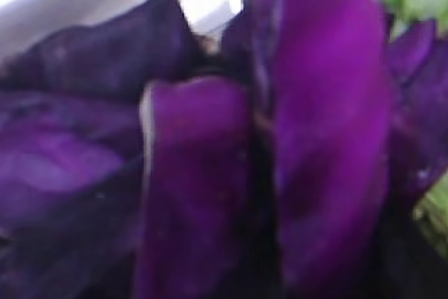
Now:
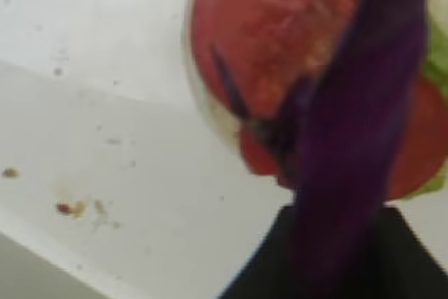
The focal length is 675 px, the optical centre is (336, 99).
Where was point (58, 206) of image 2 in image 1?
out of view
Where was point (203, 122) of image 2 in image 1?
out of view
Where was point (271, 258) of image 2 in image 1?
on the gripper
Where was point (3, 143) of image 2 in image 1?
out of view
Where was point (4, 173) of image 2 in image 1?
out of view
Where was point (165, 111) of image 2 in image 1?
out of view
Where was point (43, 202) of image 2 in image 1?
out of view
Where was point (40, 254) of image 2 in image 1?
out of view
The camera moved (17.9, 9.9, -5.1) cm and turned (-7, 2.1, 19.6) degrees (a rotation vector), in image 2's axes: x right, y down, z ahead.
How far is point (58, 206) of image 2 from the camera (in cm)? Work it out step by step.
Same point in image 1: out of view, so can't triangulate
Depth ≈ 23.1 cm
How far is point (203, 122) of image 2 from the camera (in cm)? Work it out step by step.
Same point in image 1: out of view, so can't triangulate
Depth ≈ 22.7 cm
